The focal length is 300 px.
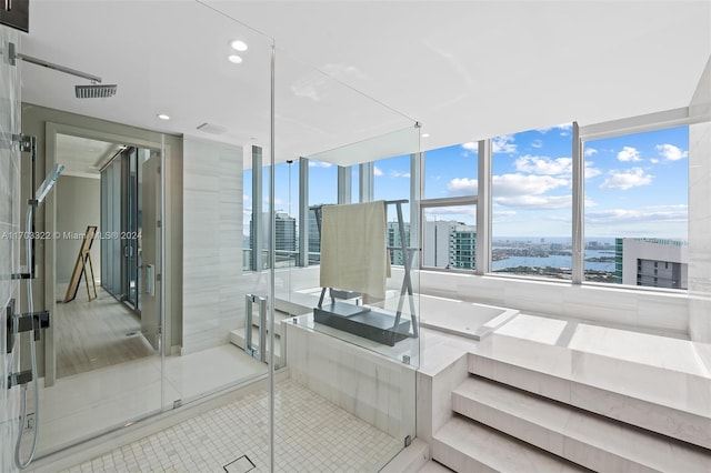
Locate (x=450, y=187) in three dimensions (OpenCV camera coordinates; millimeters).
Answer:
(1382, -719, 4398)

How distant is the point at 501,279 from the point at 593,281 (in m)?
0.93

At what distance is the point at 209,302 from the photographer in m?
2.48

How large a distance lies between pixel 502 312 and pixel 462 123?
200cm

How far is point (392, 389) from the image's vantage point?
2.00 metres

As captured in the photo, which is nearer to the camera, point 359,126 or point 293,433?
point 293,433

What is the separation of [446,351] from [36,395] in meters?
2.56

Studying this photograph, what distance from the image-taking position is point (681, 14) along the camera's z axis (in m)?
1.49

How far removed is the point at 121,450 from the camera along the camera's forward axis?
6.16 ft

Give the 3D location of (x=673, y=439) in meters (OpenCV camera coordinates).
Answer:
(1.65, 1.05, 1.57)

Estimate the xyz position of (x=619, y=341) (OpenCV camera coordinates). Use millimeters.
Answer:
(2194, 873, 2514)

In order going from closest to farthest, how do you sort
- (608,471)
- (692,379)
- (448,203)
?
(608,471)
(692,379)
(448,203)

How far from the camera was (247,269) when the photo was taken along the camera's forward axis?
7.63ft

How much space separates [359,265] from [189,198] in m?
1.51

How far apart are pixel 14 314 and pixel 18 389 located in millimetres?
388

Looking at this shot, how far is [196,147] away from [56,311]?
4.72 feet

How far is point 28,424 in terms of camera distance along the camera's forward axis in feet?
5.48

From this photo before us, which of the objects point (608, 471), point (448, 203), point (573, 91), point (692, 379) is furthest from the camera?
point (448, 203)

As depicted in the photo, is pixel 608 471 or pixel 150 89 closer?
pixel 608 471

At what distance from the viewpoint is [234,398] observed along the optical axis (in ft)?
7.45

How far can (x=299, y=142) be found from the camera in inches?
80.3

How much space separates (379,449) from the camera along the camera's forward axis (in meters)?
1.87

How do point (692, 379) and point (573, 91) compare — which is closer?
point (692, 379)
